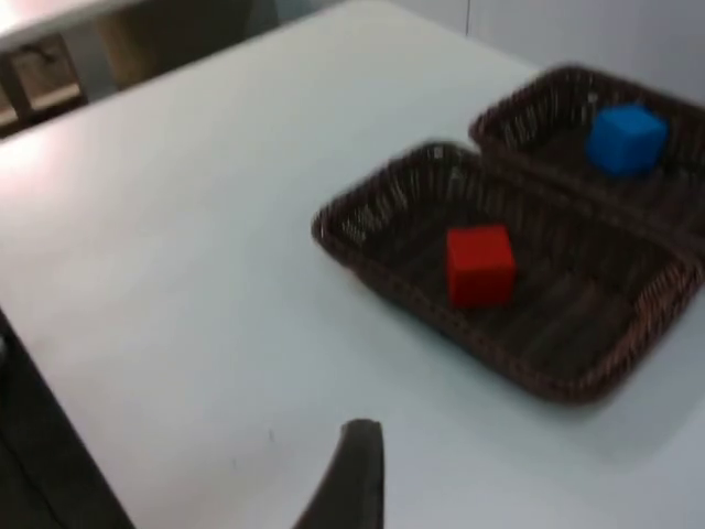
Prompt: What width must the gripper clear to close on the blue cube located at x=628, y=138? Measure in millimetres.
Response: 71mm

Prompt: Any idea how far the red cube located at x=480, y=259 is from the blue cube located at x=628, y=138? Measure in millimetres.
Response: 221mm

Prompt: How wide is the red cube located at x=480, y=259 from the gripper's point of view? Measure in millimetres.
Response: 54mm

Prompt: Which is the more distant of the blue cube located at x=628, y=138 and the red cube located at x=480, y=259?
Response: the blue cube

